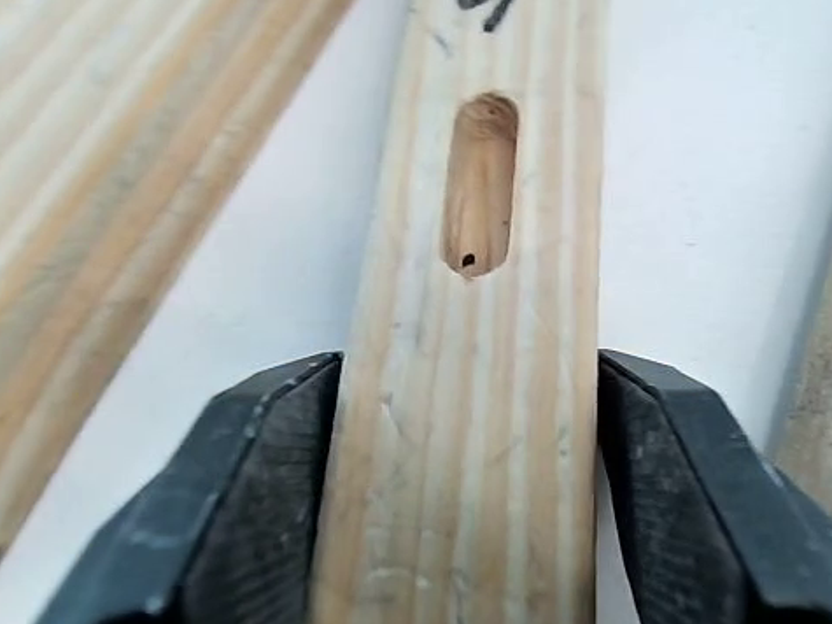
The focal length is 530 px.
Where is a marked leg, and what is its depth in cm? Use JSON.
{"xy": [484, 333], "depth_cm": 8.6}
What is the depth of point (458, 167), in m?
0.102
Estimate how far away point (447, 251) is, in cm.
9.4
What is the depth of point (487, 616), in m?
0.074
